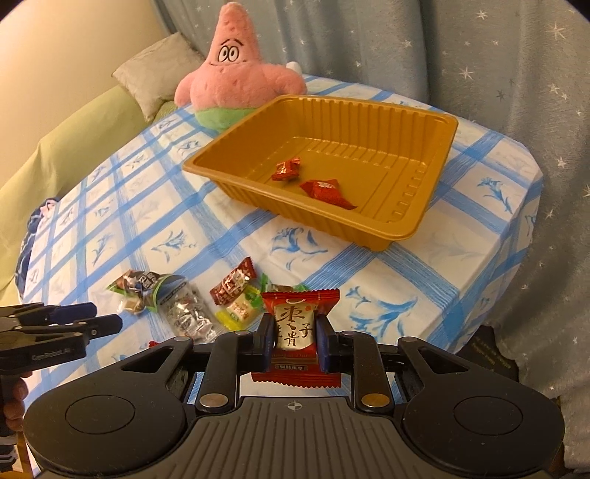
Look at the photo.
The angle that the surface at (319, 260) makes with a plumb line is 90°.
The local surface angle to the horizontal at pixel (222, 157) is 75°.
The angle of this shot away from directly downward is 42°.
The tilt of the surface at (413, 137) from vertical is 15°.
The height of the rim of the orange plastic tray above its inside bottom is 2.6in.
